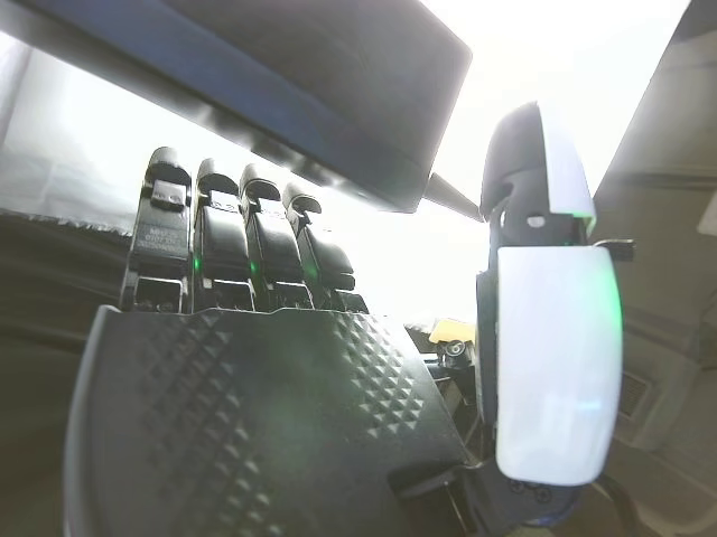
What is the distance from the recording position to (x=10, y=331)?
1.558 feet

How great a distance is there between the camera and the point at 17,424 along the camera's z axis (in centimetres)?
44.9

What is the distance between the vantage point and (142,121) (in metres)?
0.38

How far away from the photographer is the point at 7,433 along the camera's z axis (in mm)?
439

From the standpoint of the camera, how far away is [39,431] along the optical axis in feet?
1.52
